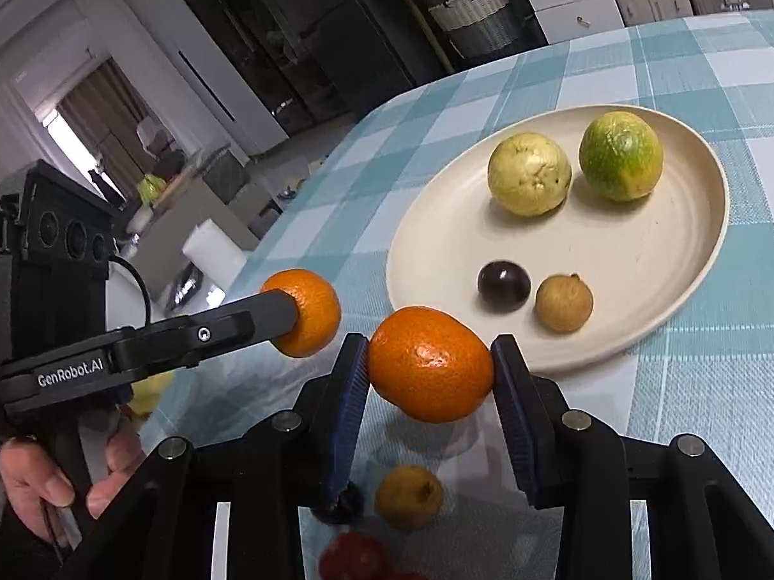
When the small yellow fruit at 409,499 is the comparison point, does the yellow guava sit closer to the camera or farther from it?
Answer: farther
The location of the small yellow fruit at 409,499: how do I move the dark round fruit at 504,286 there, using the camera's left/right, up/down and forward/back? In mm, please. Use signs: + is right and down and forward.
Answer: -45, +82, -55
with the small yellow fruit at 409,499 as reference, is the plate at 711,219 up or down in the image
Answer: up
Would the robot find the yellow guava narrow enough for its fingers, which open to 91 mm?
Answer: yes
